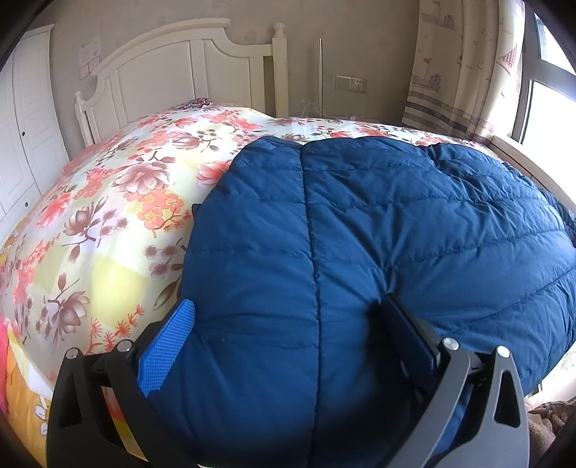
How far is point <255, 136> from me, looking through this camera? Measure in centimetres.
I'd estimate 39.6 centimetres.
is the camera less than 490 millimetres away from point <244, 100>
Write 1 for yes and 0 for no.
0
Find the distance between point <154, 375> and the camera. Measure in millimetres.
It's roughly 60 millimetres from the lens.
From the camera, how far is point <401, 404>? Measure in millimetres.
It's roughly 71 millimetres from the lens.
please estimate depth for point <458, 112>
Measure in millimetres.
Somewhere near 567 millimetres.
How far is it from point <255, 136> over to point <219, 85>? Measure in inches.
Roughly 33.9 inches in a straight line.
